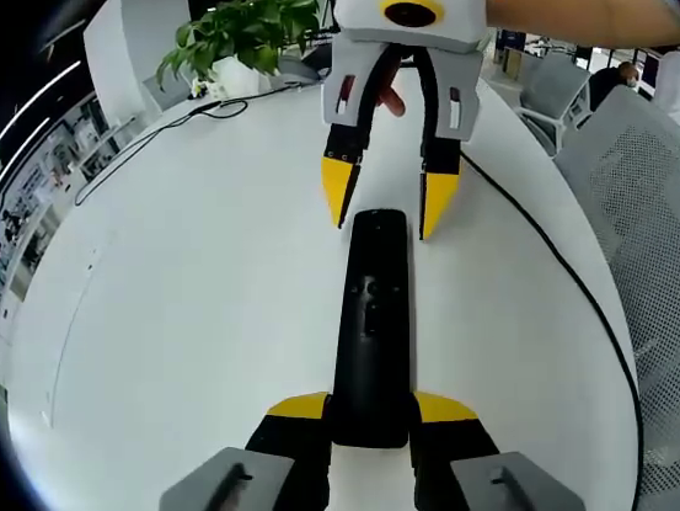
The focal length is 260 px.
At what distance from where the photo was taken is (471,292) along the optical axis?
15.3 centimetres

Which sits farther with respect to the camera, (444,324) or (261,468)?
(444,324)

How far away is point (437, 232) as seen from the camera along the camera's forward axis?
0.186 meters

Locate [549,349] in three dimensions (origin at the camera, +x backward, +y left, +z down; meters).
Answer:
(-0.119, -0.132, 0.061)

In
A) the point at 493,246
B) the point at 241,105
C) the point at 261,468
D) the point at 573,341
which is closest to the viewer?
the point at 261,468

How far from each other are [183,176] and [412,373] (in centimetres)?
36.2

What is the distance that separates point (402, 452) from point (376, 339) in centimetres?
6.6

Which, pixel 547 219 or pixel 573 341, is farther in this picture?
pixel 547 219

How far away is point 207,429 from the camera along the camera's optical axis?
0.398ft

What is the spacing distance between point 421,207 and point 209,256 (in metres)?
0.172

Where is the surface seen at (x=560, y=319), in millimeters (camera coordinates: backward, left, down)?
(-128, -150, 44)

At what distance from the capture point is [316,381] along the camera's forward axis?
135mm

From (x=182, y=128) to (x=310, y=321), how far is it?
618 millimetres

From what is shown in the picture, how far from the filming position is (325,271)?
17.8 cm

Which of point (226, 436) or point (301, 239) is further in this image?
point (301, 239)

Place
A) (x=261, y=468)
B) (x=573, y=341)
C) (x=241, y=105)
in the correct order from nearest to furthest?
(x=261, y=468) < (x=573, y=341) < (x=241, y=105)

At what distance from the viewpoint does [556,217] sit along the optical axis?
17.9cm

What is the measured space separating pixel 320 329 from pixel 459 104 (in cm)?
16.0

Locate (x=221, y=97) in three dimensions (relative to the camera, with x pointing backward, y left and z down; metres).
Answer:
(-0.615, 0.367, -0.463)

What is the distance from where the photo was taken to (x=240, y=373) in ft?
0.467

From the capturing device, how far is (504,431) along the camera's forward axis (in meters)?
0.098

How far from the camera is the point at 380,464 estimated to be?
4.03 inches

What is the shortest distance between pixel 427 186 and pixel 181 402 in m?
0.216
